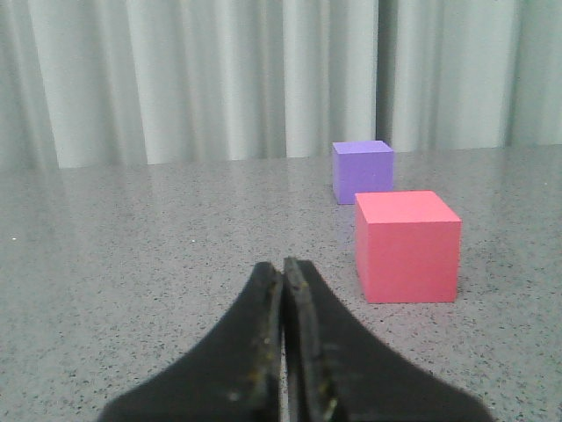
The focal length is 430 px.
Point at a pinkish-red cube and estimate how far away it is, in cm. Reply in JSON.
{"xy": [407, 230], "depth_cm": 28.1}
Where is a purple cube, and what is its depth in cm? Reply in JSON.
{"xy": [363, 163], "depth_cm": 47.1}
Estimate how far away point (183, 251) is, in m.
0.392
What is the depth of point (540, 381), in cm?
22.5
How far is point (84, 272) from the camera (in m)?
0.363
